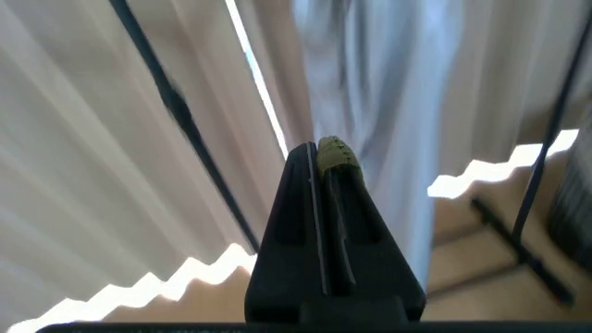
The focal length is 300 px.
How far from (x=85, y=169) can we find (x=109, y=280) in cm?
47.9

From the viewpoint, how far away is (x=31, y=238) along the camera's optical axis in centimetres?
81.2

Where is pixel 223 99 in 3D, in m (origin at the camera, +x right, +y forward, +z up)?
(-0.157, 0.676, 0.147)

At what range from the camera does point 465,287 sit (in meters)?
0.84

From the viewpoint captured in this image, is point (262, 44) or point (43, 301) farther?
point (43, 301)

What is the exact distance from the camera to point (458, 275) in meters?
0.86

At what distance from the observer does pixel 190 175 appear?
77.9 cm

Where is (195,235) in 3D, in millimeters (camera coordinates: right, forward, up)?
(-303, 926, -220)

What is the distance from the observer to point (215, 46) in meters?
0.60

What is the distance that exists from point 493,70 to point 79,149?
1032 mm

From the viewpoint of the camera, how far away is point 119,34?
0.56m

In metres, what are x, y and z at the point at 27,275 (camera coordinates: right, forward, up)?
(-0.808, 0.897, -0.338)

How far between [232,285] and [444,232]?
0.72 m

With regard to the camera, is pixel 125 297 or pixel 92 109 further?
pixel 125 297

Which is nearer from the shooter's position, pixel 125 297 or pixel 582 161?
pixel 582 161

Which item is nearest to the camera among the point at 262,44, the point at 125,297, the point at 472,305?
the point at 262,44

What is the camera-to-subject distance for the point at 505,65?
76.2 cm

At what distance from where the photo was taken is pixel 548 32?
0.73m

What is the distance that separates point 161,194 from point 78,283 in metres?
0.49

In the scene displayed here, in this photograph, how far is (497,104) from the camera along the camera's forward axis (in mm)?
834

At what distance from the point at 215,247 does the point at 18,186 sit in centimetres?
53.3

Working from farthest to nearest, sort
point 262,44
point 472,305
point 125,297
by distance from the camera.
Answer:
point 125,297
point 472,305
point 262,44

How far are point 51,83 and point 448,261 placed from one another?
3.582 ft
